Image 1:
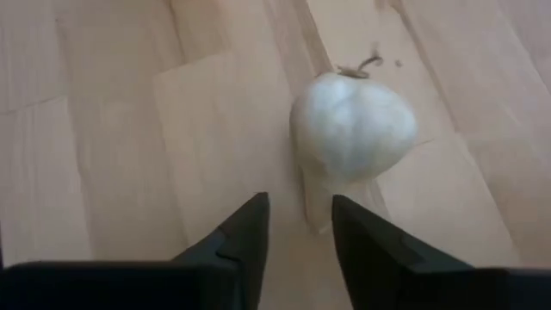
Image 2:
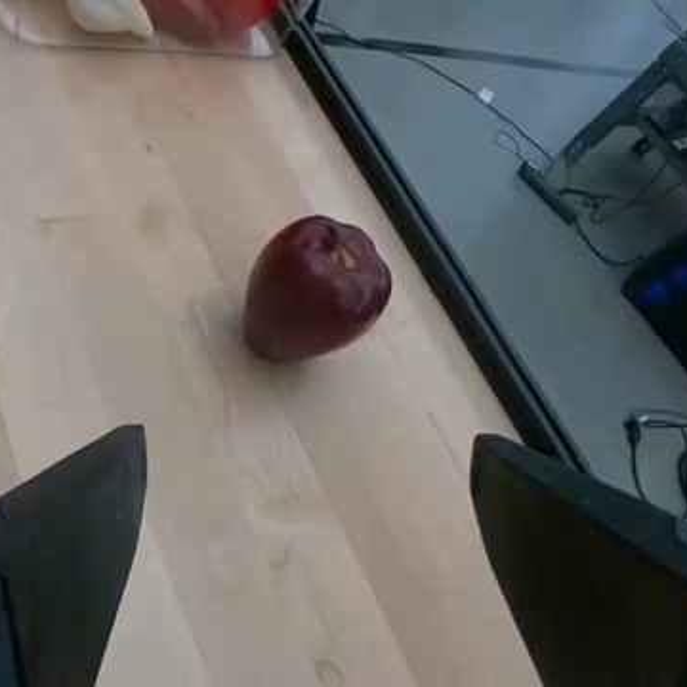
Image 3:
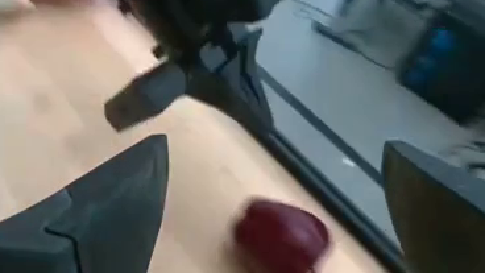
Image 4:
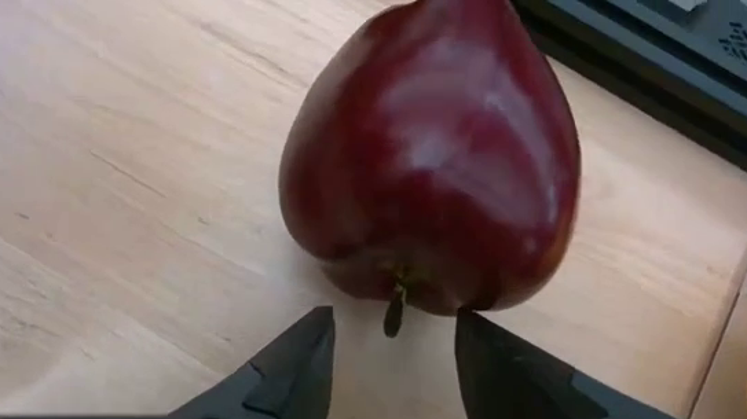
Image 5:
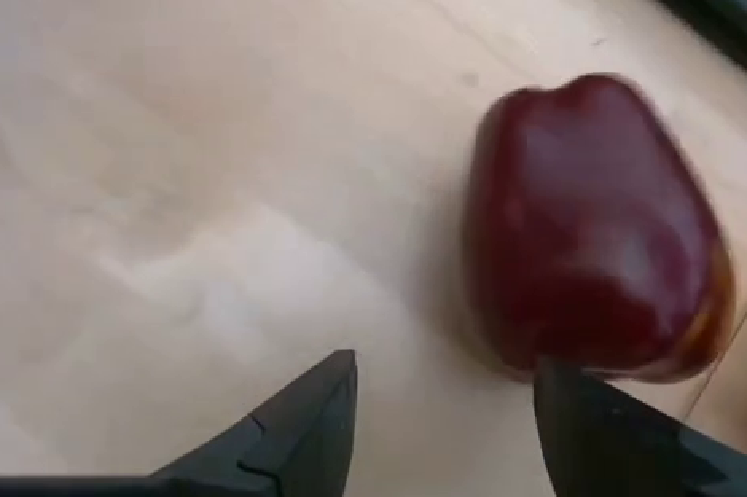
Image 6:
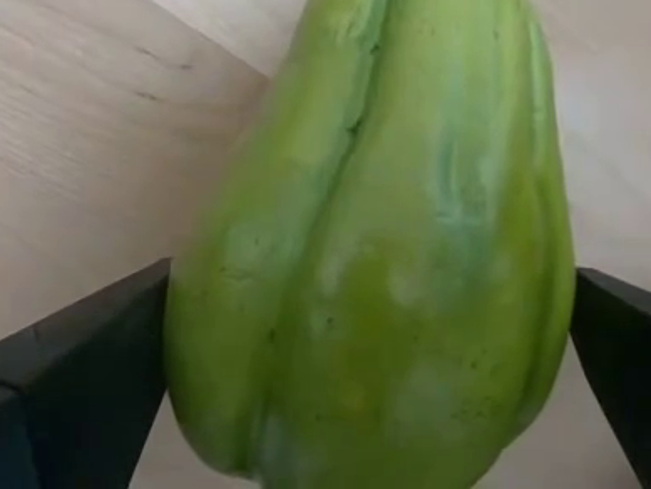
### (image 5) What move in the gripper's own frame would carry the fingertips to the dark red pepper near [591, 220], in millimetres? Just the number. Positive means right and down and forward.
[+34, -26, +26]

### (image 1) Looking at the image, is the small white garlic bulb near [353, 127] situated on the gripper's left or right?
right

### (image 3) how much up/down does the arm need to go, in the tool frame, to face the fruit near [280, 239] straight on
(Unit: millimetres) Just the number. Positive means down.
+193

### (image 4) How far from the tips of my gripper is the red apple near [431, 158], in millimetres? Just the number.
44

